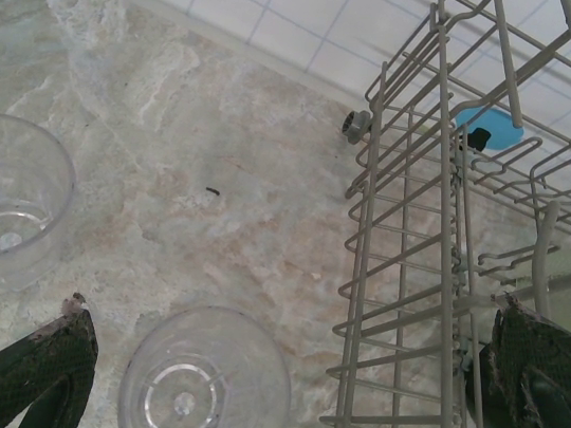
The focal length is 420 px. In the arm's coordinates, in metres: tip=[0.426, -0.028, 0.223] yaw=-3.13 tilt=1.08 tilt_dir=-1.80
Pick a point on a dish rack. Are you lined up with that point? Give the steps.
Dish rack: at (431, 276)
Going straight down, the gripper lands at: (162, 401)
Error right in the picture ≈ 0.234 m
Error up in the picture ≈ 0.112 m
Picture right, in the arm's axes = (cos(yaw), sin(yaw)) = (cos(-3.13), sin(-3.13)) = (-1.000, -0.012)
Picture up, in the arm's axes = (-sin(yaw), cos(yaw)) = (0.012, -1.000)
Move = error right × picture right + error up × picture up = 0.234 × (-1.000, -0.012) + 0.112 × (0.012, -1.000) = (-0.233, -0.115) m
Goal = tip + move = (0.426, -0.028) + (-0.233, -0.115) = (0.193, -0.143) m
Distance to move = √((-0.233)² + (-0.115)²) = 0.260 m
Lined up (within 0.02 m)? 0.260 ≥ 0.02, so no
